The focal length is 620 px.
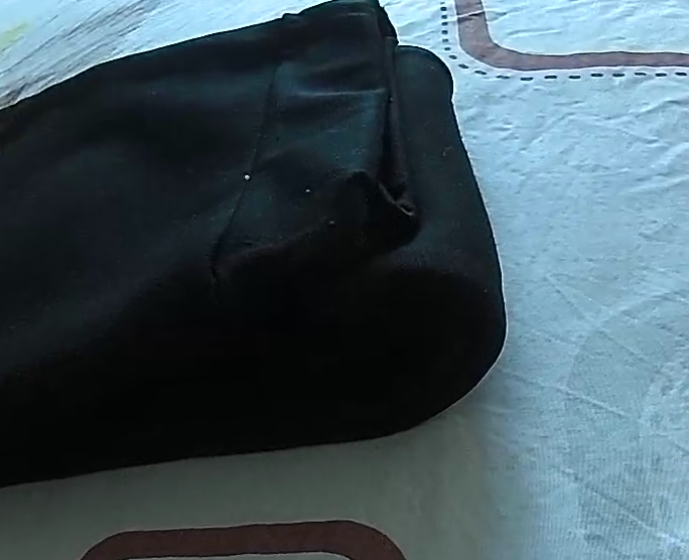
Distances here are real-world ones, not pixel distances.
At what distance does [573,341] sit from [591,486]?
45 mm

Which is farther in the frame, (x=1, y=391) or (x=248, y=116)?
(x=248, y=116)

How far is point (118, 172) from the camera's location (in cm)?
19.2

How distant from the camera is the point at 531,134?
0.791ft

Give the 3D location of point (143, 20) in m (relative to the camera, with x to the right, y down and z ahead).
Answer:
(-0.162, -0.230, 0.479)

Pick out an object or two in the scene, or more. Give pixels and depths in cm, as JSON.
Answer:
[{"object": "bed", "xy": [660, 246], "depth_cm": 18.6}, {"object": "folded black pants", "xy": [146, 266], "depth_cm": 15.1}]

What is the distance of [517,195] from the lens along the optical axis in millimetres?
214

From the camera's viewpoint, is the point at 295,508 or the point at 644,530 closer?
the point at 644,530

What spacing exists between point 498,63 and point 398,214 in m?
0.182

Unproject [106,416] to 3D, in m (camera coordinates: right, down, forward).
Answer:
(-0.062, 0.033, 0.149)

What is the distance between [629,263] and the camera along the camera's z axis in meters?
0.183

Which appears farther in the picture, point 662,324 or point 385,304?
point 662,324

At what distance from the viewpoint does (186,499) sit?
152mm

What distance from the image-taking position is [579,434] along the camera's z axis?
0.143m

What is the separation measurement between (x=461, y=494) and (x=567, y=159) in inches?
5.63

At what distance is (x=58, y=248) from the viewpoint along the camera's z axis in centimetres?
17.3

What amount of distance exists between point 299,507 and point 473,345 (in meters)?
0.058

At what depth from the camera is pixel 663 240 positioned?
0.614 feet
